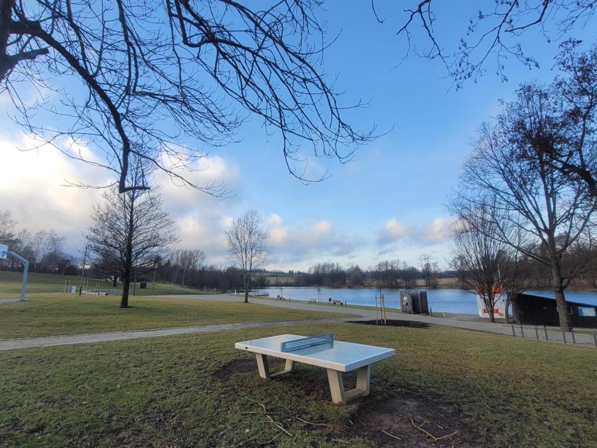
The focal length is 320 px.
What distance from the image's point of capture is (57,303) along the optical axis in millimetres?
16129

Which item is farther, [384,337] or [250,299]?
[250,299]

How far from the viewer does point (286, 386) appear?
4.49 meters

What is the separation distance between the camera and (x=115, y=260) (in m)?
18.0

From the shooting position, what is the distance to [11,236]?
51.9m

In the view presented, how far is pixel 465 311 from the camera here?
32345 mm

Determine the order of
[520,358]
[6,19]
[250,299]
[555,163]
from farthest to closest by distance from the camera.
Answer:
[250,299] > [555,163] > [520,358] > [6,19]

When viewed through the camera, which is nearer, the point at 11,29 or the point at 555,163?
the point at 11,29

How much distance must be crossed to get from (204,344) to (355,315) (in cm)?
1268

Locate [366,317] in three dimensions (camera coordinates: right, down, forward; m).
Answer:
(3.80, 5.23, 17.93)

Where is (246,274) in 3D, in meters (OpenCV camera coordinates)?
(-4.68, 4.59, 29.00)

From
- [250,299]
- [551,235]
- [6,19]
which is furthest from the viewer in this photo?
[250,299]

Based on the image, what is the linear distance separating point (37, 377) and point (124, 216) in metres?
15.2

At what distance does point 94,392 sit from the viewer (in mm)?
4042

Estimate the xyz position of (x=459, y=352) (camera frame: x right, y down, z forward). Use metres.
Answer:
(3.73, 2.98, 7.43)

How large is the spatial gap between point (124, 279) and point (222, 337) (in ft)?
38.1

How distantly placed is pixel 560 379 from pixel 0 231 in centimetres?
6925

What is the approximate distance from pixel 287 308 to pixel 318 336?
18388 mm

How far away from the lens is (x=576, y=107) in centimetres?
845

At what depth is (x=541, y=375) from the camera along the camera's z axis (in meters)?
5.44

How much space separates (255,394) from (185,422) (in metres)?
1.08

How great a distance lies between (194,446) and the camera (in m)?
2.81

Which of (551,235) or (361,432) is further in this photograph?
(551,235)
